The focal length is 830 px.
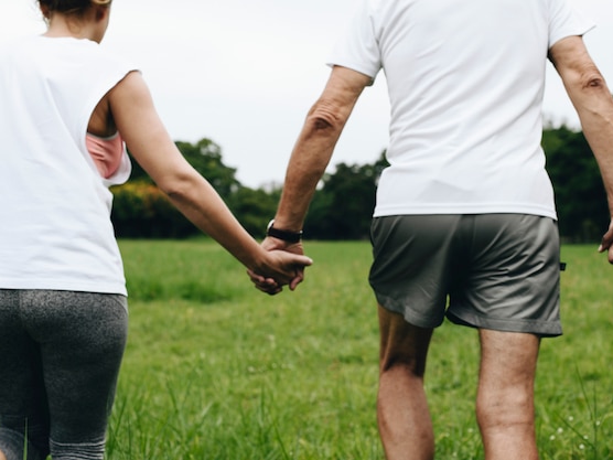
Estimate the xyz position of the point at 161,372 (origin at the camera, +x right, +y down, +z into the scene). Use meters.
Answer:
(-1.11, 1.09, 6.33)

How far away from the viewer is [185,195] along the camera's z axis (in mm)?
2279

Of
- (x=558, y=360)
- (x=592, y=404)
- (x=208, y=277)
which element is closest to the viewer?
(x=592, y=404)

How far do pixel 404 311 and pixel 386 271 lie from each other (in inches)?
5.5

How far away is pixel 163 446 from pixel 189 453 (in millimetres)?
162

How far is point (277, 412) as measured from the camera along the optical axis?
448cm

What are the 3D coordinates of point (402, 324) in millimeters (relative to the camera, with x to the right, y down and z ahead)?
(310, 305, 2654)

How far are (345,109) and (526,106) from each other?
0.59 metres

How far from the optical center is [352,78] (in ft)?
8.95

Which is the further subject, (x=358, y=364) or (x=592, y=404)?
(x=358, y=364)

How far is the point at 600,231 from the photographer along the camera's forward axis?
179 feet

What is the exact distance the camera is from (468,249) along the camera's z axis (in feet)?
8.07

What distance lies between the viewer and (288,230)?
10.0 ft

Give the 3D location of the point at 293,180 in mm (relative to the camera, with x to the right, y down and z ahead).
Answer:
(-44, -170, 2830)

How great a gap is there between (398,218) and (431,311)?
0.30 metres

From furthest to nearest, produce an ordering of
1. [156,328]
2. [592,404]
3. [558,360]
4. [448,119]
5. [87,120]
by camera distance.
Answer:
[156,328] → [558,360] → [592,404] → [448,119] → [87,120]

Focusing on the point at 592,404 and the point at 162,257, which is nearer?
the point at 592,404

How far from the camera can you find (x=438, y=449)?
379 cm

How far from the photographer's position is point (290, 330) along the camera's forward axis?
27.0 feet

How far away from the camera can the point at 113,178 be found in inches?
87.1

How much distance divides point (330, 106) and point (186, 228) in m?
67.0

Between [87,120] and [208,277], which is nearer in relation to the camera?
[87,120]

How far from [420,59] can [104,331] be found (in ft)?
4.07
